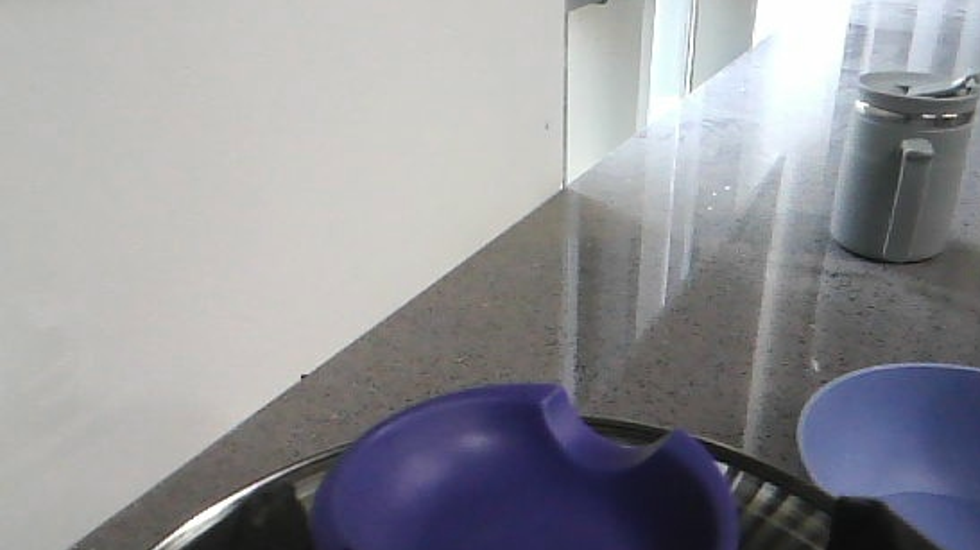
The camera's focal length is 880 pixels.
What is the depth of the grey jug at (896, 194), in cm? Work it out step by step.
Physical span: about 13.8 cm
Endpoints: (883, 260), (921, 74)
Span in pixels = sqrt((921 - 883)^2 + (260 - 74)^2) = 190 px
Depth = focal length * physical span / span in pixels = 880 * 13.8 / 190 = 63.9 cm
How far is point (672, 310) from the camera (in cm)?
57.9
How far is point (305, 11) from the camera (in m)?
0.439
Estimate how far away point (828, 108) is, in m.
1.012
